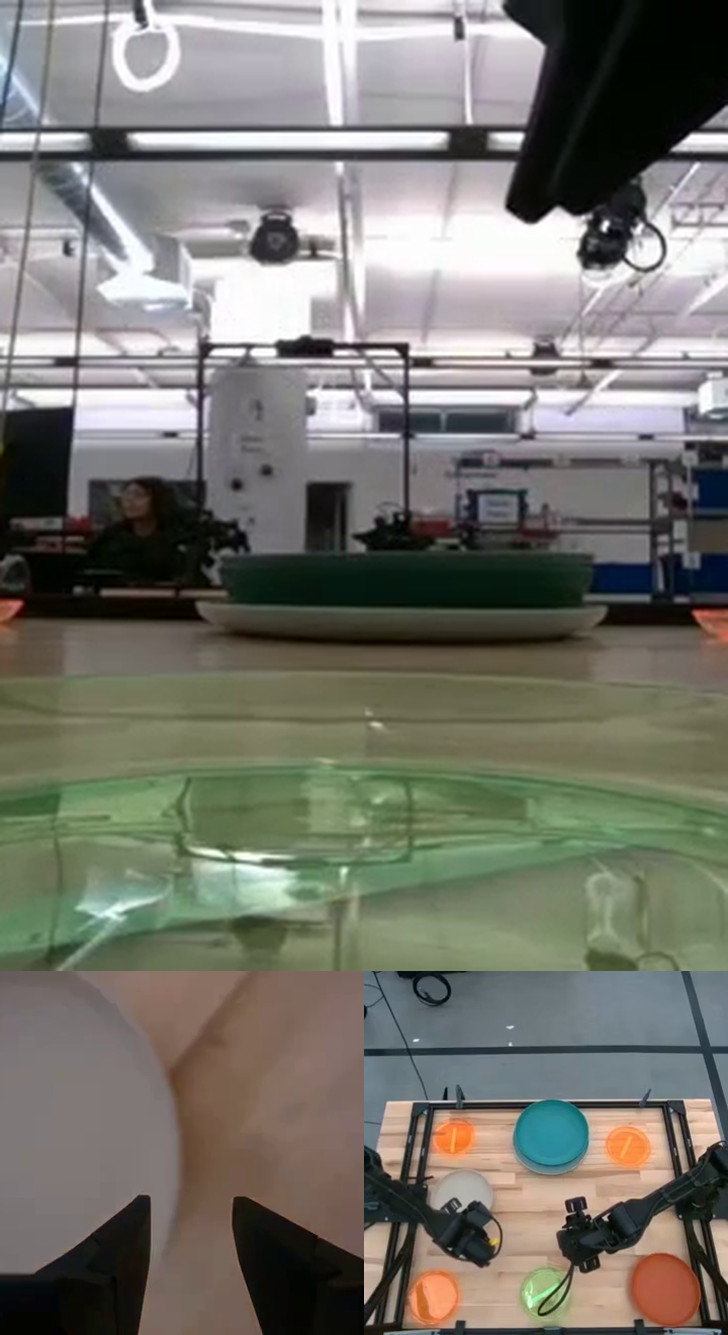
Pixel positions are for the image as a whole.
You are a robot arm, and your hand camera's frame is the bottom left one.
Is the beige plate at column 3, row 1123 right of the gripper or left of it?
Left
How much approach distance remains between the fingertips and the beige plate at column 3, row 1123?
8.3 centimeters
